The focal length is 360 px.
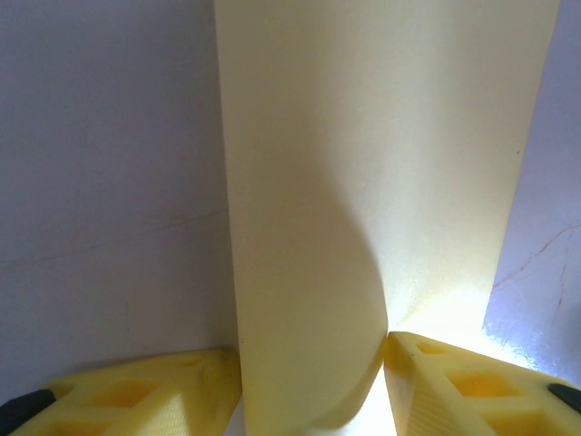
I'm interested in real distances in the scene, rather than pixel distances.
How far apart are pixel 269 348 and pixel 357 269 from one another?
0.028 meters

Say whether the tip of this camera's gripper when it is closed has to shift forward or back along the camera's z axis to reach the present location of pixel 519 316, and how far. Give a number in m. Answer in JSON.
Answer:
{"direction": "forward", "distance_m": 0.037}

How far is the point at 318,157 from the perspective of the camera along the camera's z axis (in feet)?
0.243

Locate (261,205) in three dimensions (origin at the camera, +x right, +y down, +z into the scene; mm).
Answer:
(-6, -2, 73)

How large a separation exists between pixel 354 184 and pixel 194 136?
35mm

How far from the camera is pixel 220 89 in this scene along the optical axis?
63 millimetres

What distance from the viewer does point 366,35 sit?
69mm

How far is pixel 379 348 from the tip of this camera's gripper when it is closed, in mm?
23

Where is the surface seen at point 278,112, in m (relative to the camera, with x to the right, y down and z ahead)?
(-0.002, -0.020, 0.068)

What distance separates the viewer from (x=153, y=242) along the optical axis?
2.75 inches

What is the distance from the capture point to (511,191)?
0.337 feet

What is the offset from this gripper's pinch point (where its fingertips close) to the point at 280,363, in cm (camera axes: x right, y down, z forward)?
(-0.4, 0.0, -0.9)

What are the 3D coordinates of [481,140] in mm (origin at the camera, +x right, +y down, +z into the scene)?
(48, -19, 89)

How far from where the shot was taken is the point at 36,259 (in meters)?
0.063

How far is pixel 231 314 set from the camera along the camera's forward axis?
0.082 metres

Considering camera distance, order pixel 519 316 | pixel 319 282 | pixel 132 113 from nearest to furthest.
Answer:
pixel 132 113
pixel 319 282
pixel 519 316

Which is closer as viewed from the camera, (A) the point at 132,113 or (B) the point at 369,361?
(A) the point at 132,113

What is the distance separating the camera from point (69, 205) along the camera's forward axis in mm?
62

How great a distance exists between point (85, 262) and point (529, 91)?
4.36 inches

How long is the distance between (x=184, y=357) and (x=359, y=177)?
5.6cm

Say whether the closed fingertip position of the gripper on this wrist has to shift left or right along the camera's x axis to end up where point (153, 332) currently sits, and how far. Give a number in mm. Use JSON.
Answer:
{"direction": "left", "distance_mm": 31}

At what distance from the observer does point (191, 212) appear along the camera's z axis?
7.1 centimetres

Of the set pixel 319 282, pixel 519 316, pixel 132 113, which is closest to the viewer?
pixel 132 113

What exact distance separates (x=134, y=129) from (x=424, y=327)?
0.093 metres

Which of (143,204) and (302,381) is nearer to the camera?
(143,204)

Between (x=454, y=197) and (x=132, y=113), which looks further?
(x=454, y=197)
